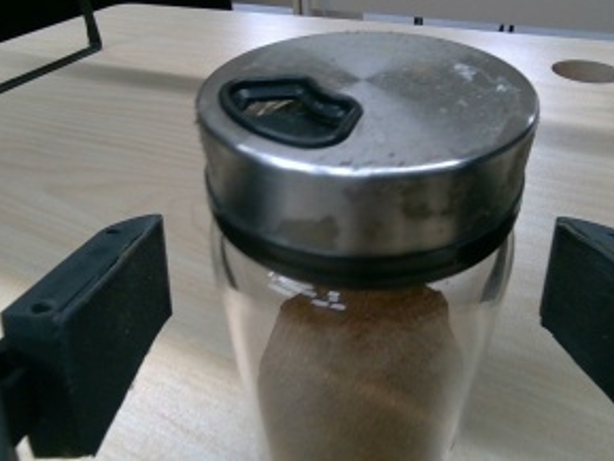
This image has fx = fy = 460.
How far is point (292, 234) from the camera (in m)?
0.068
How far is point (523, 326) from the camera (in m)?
0.168
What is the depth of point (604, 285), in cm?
7.9
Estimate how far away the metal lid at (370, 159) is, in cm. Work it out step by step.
Actual size ≈ 4.8 cm
Endpoints: (207, 159), (525, 159)
Apparent size = 525 - 207 = 318 px
Depth = focal length * actual size / apparent size = 460 * 4.8 / 318 = 6.9 cm
